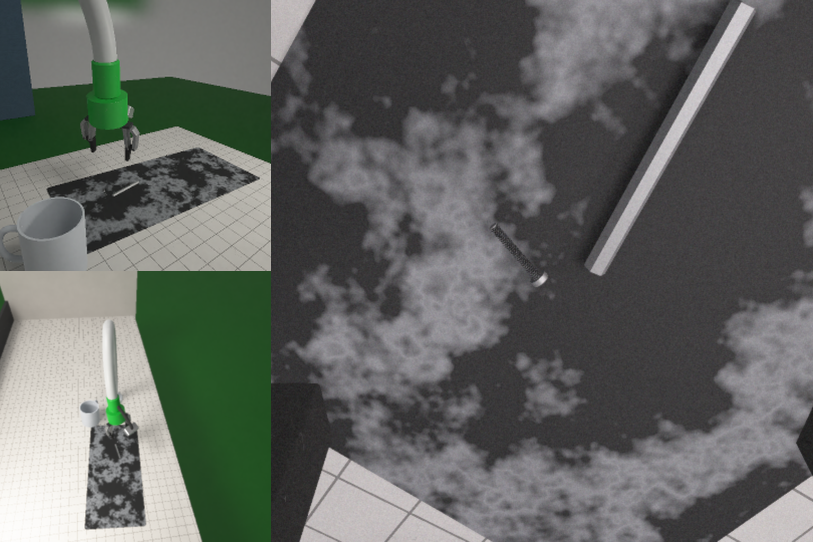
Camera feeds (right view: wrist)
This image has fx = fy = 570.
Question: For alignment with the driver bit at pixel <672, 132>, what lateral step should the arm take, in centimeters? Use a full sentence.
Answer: The lateral offset of the driver bit at pixel <672, 132> from the gripper fingertips is 3.5 centimeters right.

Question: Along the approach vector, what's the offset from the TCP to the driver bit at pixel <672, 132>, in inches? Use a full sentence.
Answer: The forward offset of the driver bit at pixel <672, 132> from the gripper's fingertips along the gripper's pointing direction is 3.5 inches.

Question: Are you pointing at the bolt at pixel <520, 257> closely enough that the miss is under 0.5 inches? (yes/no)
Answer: no

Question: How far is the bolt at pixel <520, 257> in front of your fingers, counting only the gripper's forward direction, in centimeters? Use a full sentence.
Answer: Counting only the direction the gripper points, the bolt at pixel <520, 257> is ahead of the jaw tips by 8.7 centimeters.

